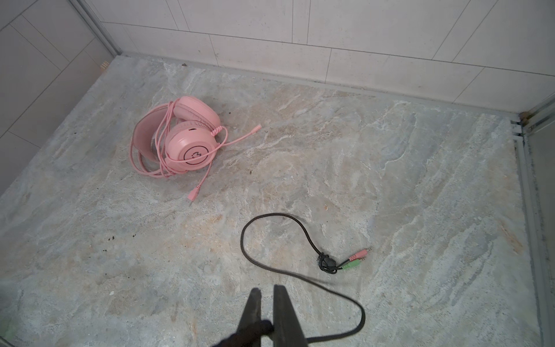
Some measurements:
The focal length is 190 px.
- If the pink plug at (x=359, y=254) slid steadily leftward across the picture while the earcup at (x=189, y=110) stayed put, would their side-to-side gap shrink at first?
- Yes
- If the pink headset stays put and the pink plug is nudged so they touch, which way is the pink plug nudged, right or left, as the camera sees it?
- Left
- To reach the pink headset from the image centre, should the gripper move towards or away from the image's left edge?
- Towards
